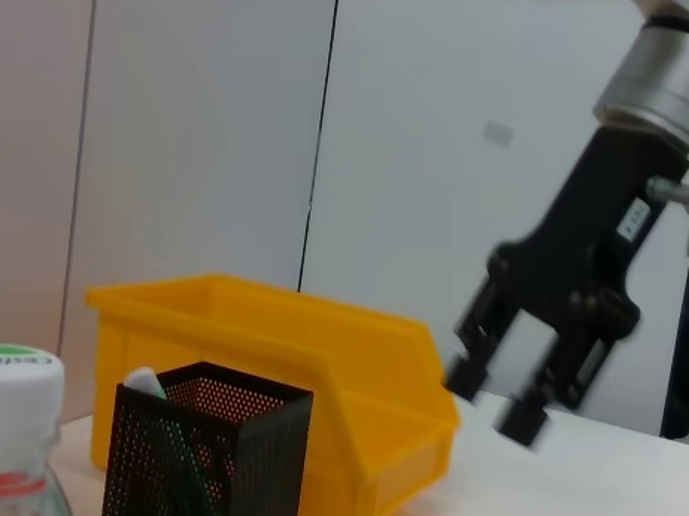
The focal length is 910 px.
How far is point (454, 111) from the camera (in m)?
0.959
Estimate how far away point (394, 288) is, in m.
0.995
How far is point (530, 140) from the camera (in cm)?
93.7
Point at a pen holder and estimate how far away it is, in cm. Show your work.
Pixel: (205, 466)
Edge pixels: (107, 466), (298, 489)
Span in pixels = sqrt((298 - 107)**2 + (489 - 466)**2) = 192 px
True span ~ 9.5 cm
Distance from the camera = focal length * true span / span in pixels = 910 * 9.5 / 192 = 45.0 cm
